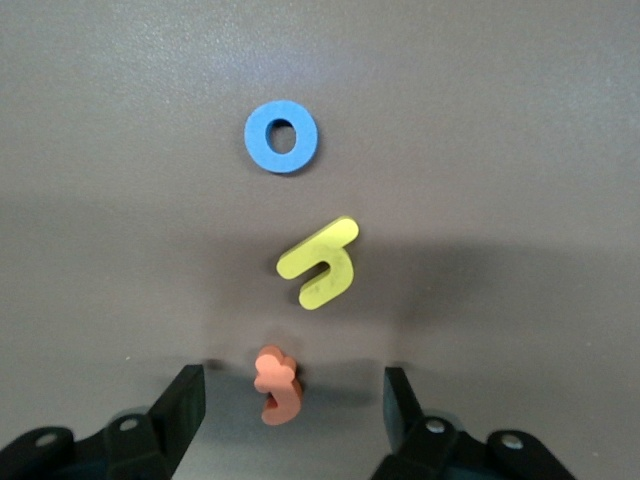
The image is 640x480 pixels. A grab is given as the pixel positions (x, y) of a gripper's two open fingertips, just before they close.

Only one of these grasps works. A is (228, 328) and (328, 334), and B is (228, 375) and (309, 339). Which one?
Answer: B

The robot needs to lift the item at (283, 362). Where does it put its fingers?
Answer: [[231, 388], [326, 373]]

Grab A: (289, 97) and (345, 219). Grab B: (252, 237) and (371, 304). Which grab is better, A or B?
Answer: B

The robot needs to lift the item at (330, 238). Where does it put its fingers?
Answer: [[293, 209], [359, 309]]

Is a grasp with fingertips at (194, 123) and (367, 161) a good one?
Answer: Yes

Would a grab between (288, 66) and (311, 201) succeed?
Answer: Yes

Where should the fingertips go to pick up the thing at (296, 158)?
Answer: [[248, 192], [317, 79]]

